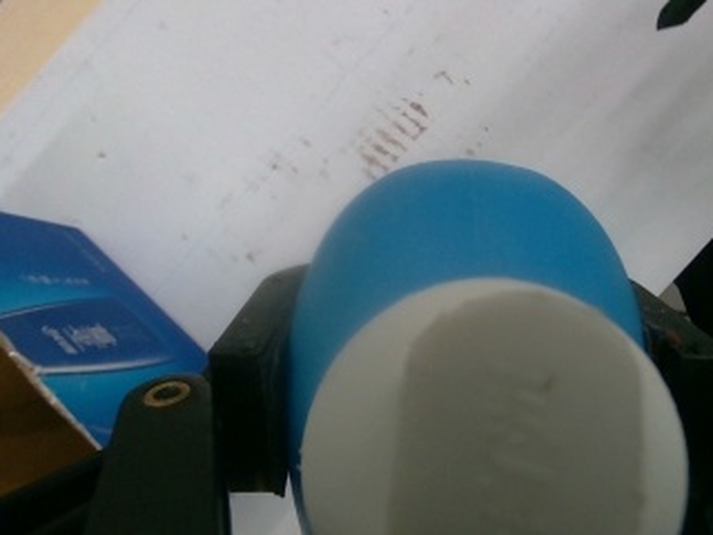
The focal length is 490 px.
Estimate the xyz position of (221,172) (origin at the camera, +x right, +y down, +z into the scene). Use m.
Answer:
(-0.110, -0.078, 0.409)

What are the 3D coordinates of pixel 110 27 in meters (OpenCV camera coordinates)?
(-0.208, -0.204, 0.428)

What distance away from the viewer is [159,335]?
1.217 ft

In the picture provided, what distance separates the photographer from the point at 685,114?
1.175 feet

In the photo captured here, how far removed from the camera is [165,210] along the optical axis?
1.361 ft

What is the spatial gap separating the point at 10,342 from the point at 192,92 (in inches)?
9.74

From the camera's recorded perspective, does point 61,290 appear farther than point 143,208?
No

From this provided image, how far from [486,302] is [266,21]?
418mm

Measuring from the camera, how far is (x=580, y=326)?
0.181ft

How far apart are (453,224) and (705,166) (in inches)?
15.46

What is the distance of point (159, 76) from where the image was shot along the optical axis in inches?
16.53

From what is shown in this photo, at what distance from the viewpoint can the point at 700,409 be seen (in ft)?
0.226

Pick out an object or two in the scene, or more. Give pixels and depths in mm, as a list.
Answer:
- carton [70, 324]: 300 mm
- blue bottle [460, 246]: 66 mm

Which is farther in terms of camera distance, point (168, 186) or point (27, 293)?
point (168, 186)

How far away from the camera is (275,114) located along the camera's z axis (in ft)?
1.326

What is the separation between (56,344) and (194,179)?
0.593 feet

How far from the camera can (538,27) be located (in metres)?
0.376

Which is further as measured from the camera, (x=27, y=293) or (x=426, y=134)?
(x=426, y=134)
